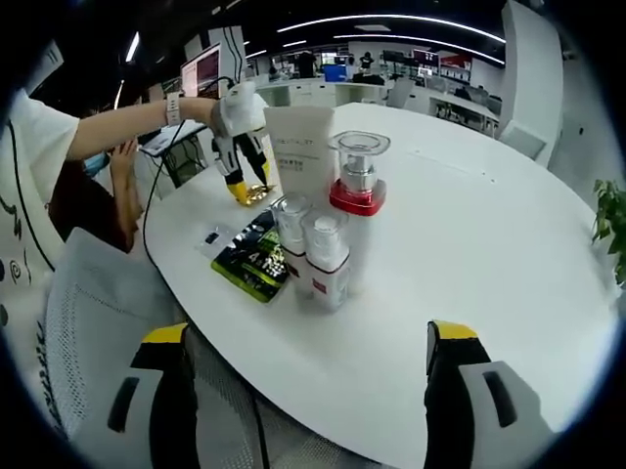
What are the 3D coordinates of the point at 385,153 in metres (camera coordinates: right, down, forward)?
(0.189, -0.204, 0.466)

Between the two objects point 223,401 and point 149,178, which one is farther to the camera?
point 149,178

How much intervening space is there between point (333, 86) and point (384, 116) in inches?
73.21

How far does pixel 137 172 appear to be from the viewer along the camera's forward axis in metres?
1.048

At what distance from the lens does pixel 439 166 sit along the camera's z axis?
0.413 m

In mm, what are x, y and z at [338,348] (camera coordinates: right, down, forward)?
(29, 113, 185)

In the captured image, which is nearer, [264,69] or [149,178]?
[149,178]

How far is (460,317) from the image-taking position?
0.181 m

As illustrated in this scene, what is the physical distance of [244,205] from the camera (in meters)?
0.370

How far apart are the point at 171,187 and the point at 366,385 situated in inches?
74.83

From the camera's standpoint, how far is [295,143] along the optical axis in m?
0.142

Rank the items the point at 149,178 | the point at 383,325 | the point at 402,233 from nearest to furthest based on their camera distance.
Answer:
the point at 383,325 → the point at 402,233 → the point at 149,178

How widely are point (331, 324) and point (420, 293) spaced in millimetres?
111

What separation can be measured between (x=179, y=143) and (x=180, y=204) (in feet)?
0.616

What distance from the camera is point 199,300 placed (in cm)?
23.7

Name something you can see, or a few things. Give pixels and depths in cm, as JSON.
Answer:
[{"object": "red-based jar", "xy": [358, 176], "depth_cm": 13.3}]

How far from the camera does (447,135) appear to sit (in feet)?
1.927

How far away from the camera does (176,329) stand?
0.276ft
